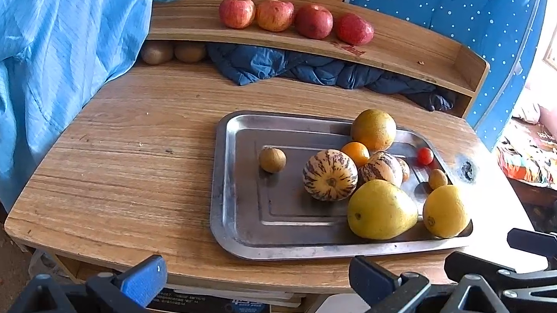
Relative to the camera, the shiny metal tray sits at a depth of 26.4 cm.
Width-wise, the small brown kiwi-like fruit at (271, 158) comes in at 2.8 cm.
